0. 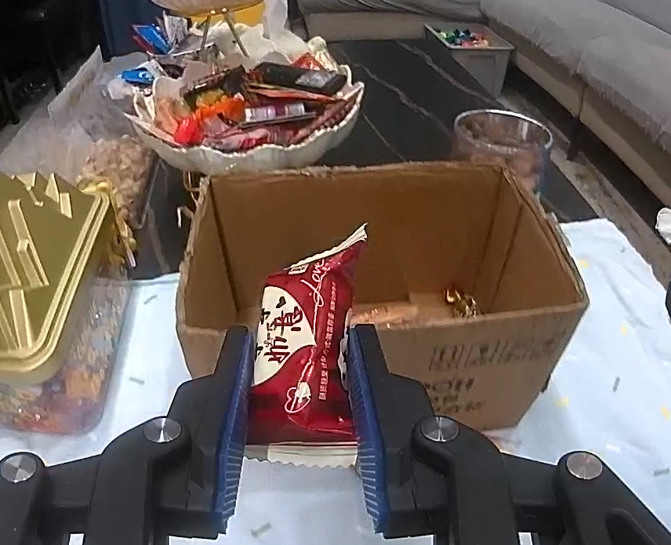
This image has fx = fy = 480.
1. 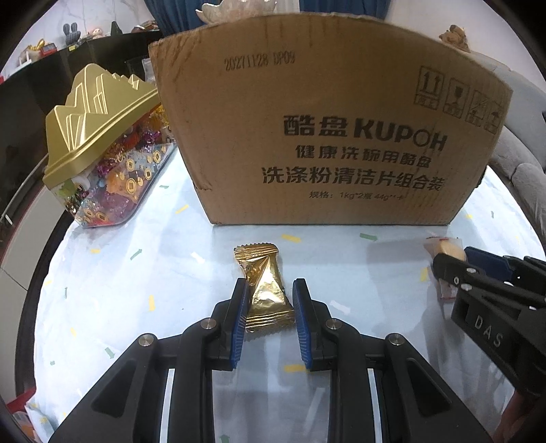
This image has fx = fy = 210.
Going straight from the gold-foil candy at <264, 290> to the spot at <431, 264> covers 137 mm.
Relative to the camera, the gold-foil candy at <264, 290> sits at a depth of 118 mm.
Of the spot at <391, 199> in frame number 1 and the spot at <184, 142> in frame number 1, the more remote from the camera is the spot at <391, 199> in frame number 1.
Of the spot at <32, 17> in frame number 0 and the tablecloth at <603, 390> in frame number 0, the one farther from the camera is the spot at <32, 17> in frame number 0.
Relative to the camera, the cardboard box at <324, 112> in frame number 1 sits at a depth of 92 mm.
